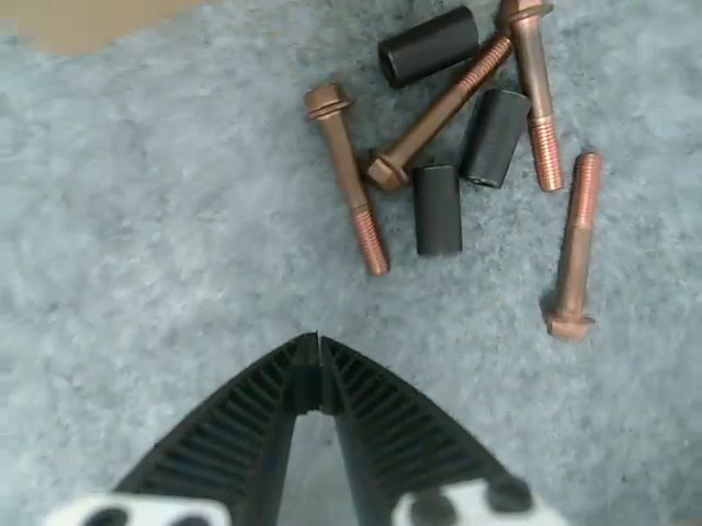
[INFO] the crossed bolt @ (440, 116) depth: 19 centimetres
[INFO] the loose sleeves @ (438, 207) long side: 3 centimetres
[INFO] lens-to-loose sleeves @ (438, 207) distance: 19 centimetres
